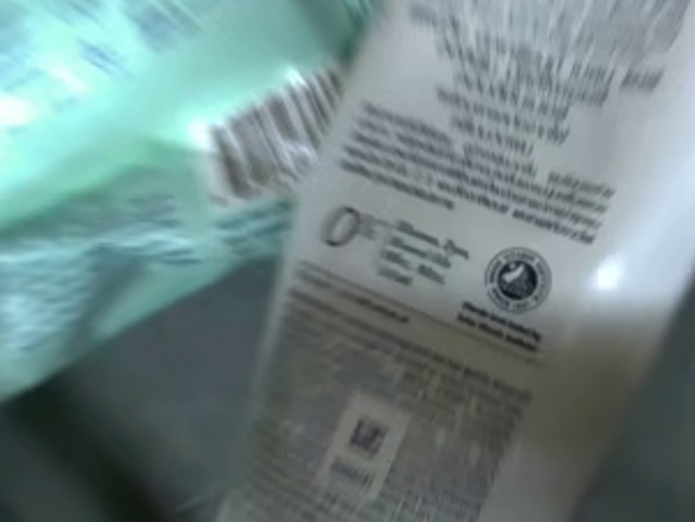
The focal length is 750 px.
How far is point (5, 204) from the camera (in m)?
0.124
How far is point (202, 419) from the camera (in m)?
0.152
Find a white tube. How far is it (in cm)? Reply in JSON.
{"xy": [596, 31], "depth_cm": 9.9}
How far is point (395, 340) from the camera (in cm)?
10.5
